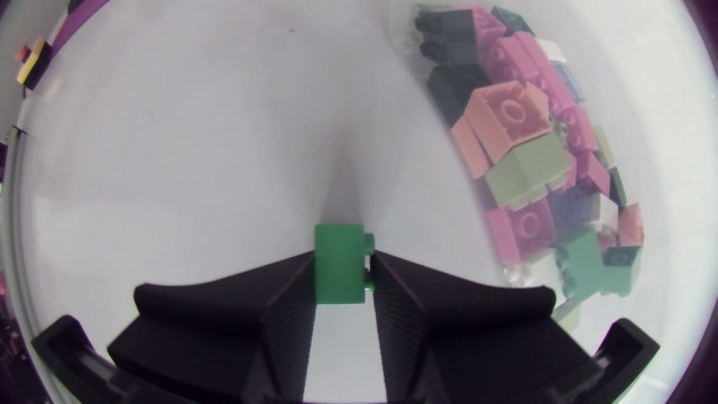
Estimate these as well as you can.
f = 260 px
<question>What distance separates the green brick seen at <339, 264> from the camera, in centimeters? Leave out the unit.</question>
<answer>9.7</answer>
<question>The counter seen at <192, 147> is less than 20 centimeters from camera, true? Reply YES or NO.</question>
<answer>YES.</answer>
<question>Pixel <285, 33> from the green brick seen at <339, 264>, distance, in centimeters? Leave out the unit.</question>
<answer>15.6</answer>
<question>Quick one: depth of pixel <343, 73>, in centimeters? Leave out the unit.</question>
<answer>14.7</answer>
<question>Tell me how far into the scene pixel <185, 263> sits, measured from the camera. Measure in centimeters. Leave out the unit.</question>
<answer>11.9</answer>
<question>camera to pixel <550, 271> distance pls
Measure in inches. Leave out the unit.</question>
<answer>3.4</answer>
